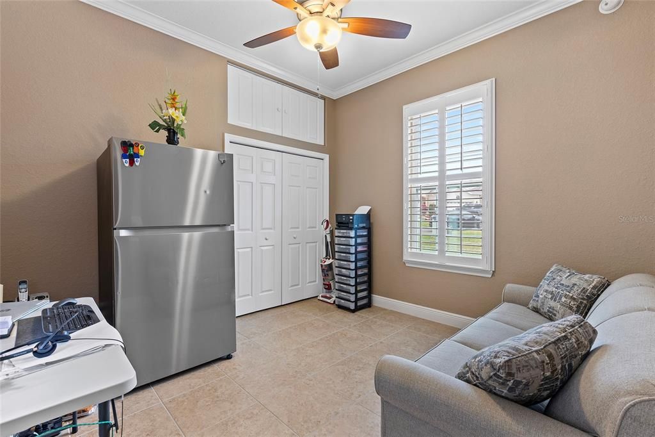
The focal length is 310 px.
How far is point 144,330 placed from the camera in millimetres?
2061

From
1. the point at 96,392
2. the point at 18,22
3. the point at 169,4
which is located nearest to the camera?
the point at 96,392

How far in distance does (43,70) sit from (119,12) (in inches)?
31.4

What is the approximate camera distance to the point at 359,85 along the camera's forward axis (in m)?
4.01

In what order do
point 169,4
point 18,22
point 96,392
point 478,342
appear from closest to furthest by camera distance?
point 96,392 < point 478,342 < point 18,22 < point 169,4

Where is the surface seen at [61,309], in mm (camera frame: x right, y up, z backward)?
(-1224, -419, -1409)

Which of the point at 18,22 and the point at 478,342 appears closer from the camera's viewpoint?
the point at 478,342

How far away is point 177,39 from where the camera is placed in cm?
293

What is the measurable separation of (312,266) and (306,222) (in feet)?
2.03

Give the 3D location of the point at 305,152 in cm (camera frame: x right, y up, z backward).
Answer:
(-29, 87, -405)

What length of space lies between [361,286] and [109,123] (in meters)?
3.00

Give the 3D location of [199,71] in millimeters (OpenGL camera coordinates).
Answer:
(-1280, 1472, -3074)

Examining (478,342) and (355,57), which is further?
(355,57)

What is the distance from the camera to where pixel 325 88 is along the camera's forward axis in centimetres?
421

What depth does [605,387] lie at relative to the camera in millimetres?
792

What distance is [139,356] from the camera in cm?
204

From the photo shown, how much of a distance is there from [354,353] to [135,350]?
5.32 ft

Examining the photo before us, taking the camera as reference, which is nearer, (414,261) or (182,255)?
(182,255)

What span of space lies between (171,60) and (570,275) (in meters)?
3.76

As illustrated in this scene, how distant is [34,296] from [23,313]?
0.88 m

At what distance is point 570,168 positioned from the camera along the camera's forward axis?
2.46 meters

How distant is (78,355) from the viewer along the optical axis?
959 mm

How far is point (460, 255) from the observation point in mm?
3082
